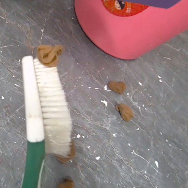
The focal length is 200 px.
(1) Please report the distance between the lens and the brush near (48, 101).
Solution: 129 millimetres
(2) distance camera the spot at (130, 120)
Solution: 337 millimetres
(3) How far would I have to move to get from the spot at (146, 57) to the spot at (130, 120) in a straight line?
Solution: 137 millimetres
(4) Could you work out the distance between the spot at (42, 30) and the brush near (48, 101)?
Solution: 204 millimetres
